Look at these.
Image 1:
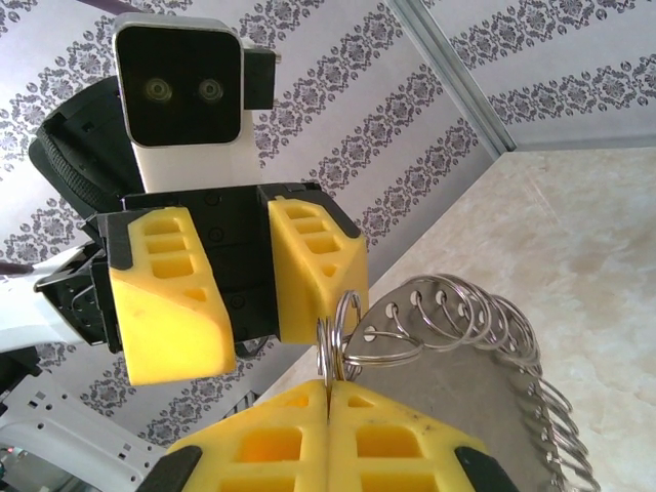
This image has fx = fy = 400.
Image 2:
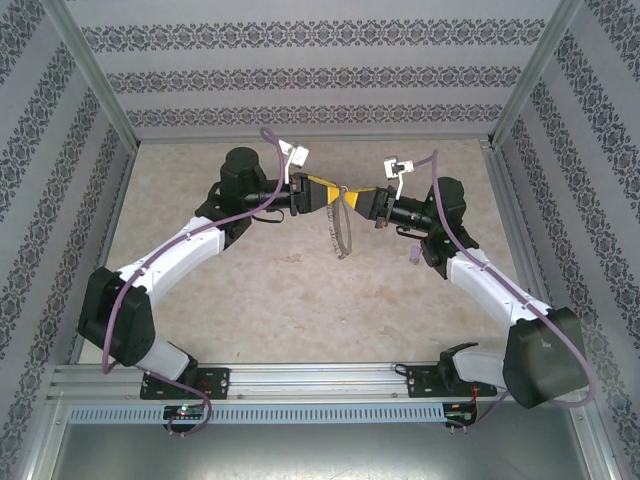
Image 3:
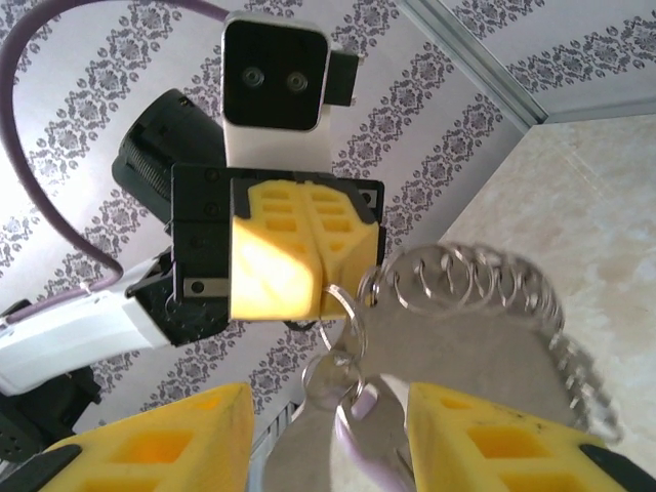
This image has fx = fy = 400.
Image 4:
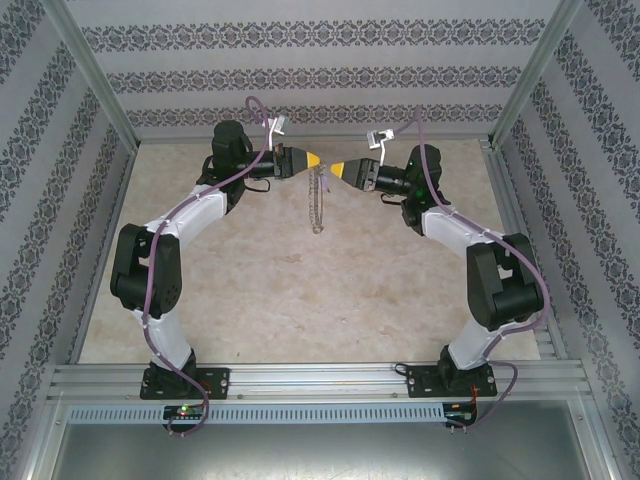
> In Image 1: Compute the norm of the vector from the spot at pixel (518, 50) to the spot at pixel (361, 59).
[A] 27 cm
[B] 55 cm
A
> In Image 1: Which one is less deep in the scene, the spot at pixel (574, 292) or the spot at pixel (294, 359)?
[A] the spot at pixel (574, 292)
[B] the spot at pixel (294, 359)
A
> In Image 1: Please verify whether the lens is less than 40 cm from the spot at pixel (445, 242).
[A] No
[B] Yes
A
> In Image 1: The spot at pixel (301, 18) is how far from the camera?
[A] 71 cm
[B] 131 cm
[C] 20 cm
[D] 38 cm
A
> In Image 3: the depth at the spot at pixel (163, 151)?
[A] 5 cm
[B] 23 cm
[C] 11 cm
B
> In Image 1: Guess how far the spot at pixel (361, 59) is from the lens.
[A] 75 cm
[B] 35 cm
A
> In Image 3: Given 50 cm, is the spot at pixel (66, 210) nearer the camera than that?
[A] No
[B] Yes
A
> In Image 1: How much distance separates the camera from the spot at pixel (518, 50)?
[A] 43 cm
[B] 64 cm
B
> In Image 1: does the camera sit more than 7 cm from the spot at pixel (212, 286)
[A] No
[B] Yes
B
